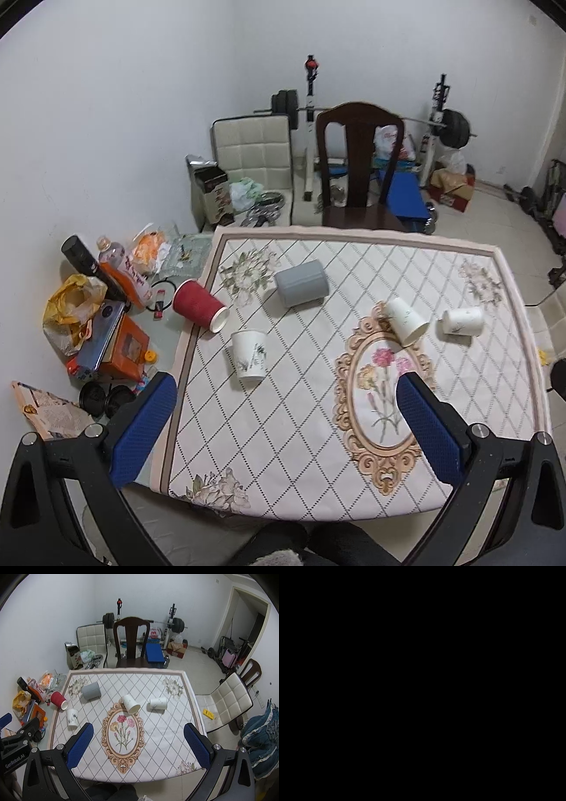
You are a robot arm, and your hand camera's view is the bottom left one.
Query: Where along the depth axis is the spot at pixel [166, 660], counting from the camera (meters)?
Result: about 1.886 m
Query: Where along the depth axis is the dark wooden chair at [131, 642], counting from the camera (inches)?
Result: about 47.2 in
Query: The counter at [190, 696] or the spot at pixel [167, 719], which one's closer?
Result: the spot at pixel [167, 719]
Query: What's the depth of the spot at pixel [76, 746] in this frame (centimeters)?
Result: about 7.1 cm
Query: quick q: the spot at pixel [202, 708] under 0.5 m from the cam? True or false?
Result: false
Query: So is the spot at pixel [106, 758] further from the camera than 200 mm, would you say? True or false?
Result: true
